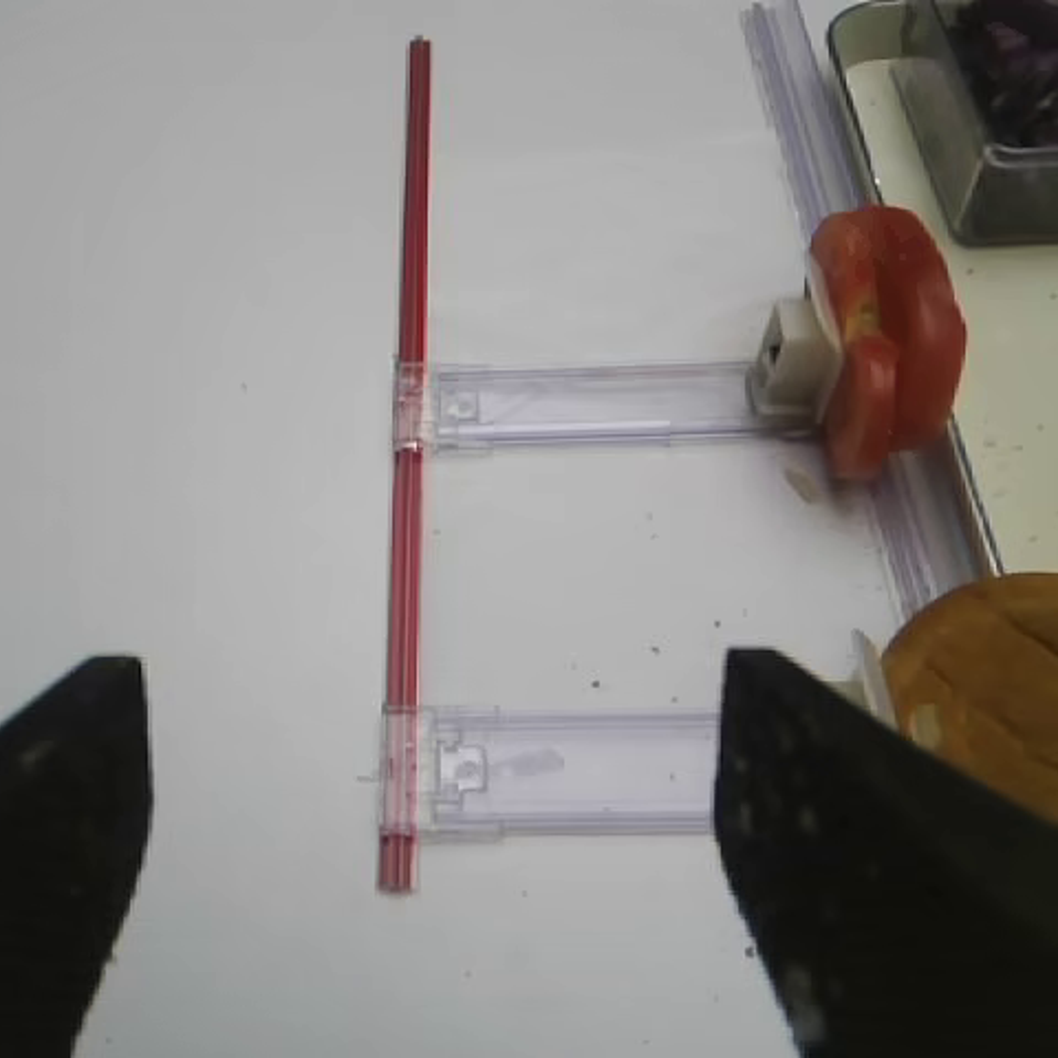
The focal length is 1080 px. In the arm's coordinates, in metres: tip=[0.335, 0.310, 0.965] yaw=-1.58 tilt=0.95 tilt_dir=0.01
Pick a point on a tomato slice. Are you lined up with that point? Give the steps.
Tomato slice: at (860, 413)
Where the gripper would land, going straight down: (452, 1002)
Gap right in the image ≈ 0.133 m
Gap up in the image ≈ 0.158 m
Image right, in the arm's axes = (cos(yaw), sin(yaw)) = (cos(-1.58), sin(-1.58)) = (-0.009, -1.000)
Image up, in the arm's axes = (-sin(yaw), cos(yaw)) = (1.000, -0.009)
Move = gap right · image right + gap up · image up = 0.133 · (-0.009, -1.000) + 0.158 · (1.000, -0.009) = (0.157, -0.134) m
New position = tip + move = (0.335, 0.310) + (0.157, -0.134) = (0.492, 0.176) m
Distance to move = √(0.157² + (-0.134)²) = 0.206 m
Lined up (within 0.02 m)? 0.206 ≥ 0.02, so no
